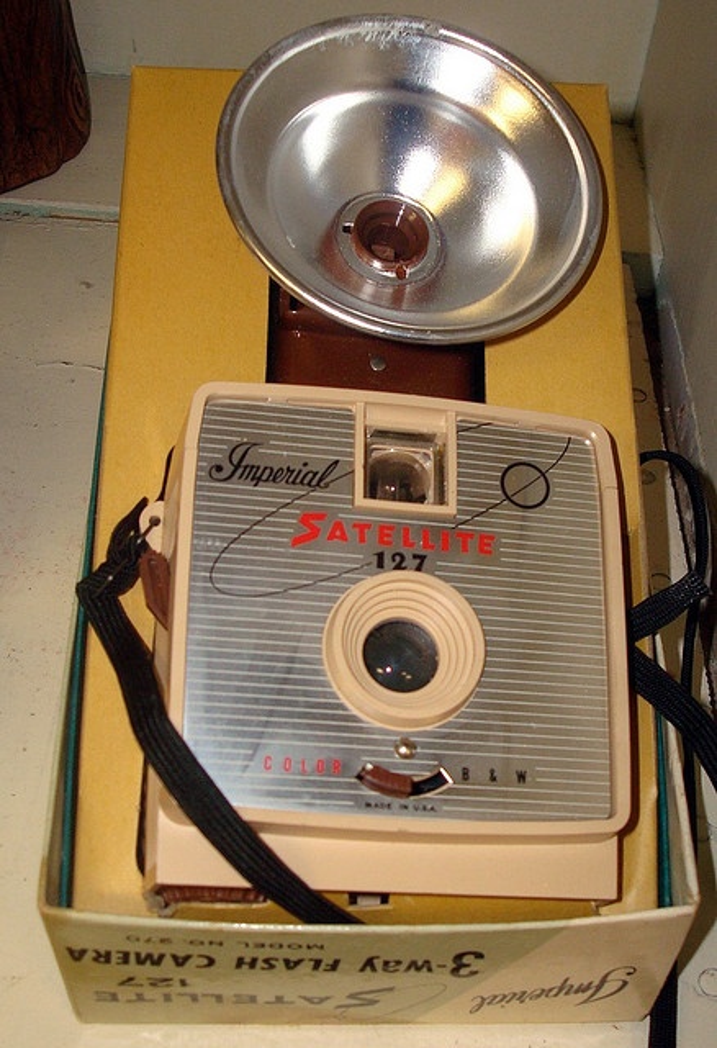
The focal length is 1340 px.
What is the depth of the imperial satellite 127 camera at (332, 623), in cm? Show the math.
Opposite edges: (394, 393), (394, 895)
True size ≈ 9.9 cm
Size in pixels = 895 - 393 = 502 px
Distance = focal length · true size / size in pixels = 1340 · 9.9 / 502 = 26.4 cm
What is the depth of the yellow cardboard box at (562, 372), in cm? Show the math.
Opposite edges: (235, 71), (235, 1024)
True size ≈ 20.0 cm
Size in pixels = 1024 - 71 = 953 px
Distance = focal length · true size / size in pixels = 1340 · 20.0 / 953 = 28.1 cm
